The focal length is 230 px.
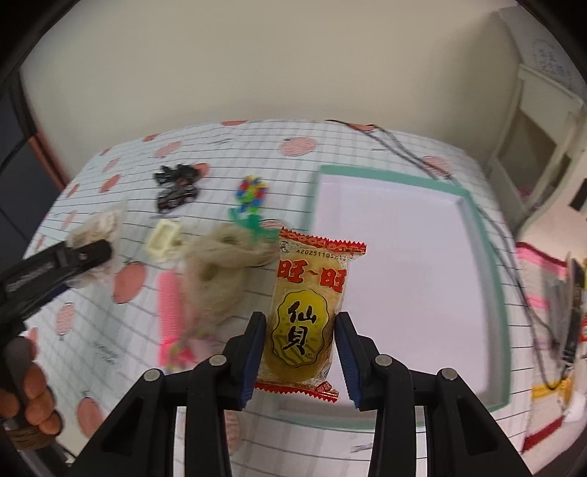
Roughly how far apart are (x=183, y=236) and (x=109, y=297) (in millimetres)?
150

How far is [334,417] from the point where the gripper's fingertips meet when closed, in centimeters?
11.2

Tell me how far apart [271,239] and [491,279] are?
271 mm

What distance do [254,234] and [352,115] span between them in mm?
394

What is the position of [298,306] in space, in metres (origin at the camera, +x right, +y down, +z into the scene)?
(0.001, 0.026, 0.118)

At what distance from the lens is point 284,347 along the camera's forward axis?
11.2 cm

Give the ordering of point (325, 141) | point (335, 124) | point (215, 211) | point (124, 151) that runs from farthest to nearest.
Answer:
point (124, 151) > point (335, 124) > point (325, 141) > point (215, 211)

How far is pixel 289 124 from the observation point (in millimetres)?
429

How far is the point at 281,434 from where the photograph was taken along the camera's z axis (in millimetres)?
156

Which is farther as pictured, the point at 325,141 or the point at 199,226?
the point at 325,141

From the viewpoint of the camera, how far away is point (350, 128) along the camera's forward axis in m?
0.405

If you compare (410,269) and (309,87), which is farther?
(309,87)

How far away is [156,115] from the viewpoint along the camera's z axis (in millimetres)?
500

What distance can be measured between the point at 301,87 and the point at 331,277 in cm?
48.6

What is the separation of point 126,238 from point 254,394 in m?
0.313

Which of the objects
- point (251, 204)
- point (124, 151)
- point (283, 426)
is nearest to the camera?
point (283, 426)

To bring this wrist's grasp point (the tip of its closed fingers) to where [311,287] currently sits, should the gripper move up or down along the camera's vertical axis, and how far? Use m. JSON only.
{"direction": "up", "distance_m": 0.021}

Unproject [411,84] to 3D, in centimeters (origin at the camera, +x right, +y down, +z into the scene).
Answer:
(24.3, -37.0, 32.9)

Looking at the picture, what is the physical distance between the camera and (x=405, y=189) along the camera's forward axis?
286 millimetres

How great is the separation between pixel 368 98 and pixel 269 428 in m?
0.587

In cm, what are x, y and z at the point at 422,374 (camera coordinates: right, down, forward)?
(5.0, 4.6, 7.1)

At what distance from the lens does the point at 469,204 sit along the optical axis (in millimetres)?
250

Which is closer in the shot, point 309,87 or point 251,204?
point 251,204

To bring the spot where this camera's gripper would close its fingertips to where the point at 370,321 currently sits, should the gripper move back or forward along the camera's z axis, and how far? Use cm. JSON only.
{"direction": "forward", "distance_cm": 7.6}

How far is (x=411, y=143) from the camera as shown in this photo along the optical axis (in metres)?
0.374

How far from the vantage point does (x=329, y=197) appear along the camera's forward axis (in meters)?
0.295

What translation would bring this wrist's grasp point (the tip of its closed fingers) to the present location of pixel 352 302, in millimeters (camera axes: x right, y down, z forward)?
(54, 8, 89)
